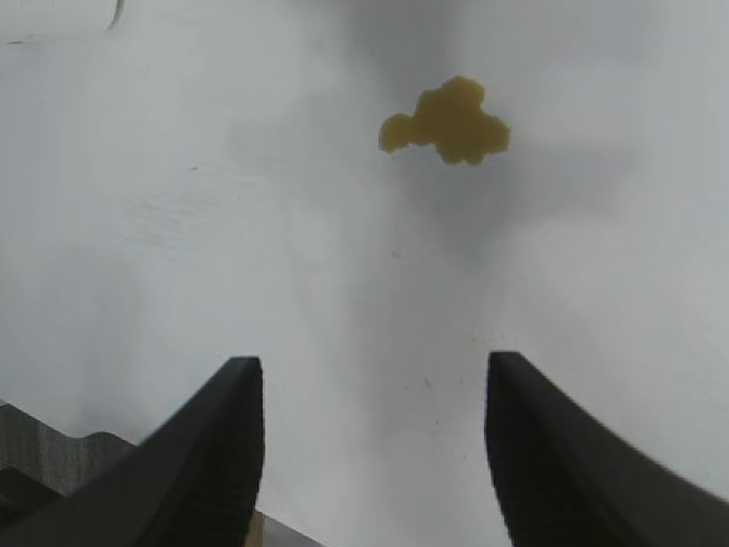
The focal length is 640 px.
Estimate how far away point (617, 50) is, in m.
0.27
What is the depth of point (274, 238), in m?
0.36
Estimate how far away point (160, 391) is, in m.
0.42
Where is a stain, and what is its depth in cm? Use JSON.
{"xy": [449, 120], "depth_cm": 30.3}
